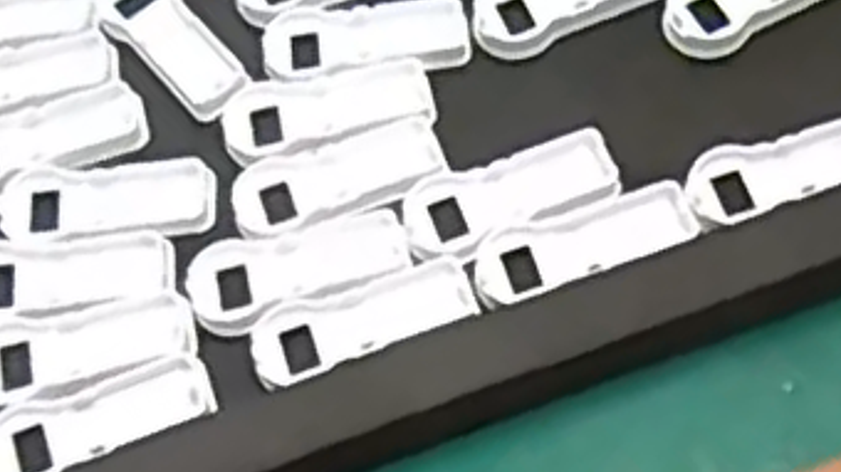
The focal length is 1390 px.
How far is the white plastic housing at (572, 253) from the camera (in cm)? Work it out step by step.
Endpoints: (472, 284), (691, 207)
Physical span ≈ 5.8 cm
Span in pixels = √((691 − 472)² + (284 − 207)²) = 232 px
Depth = focal length × physical span ÷ span in pixels = 1390 × 5.8 ÷ 232 = 34.8 cm
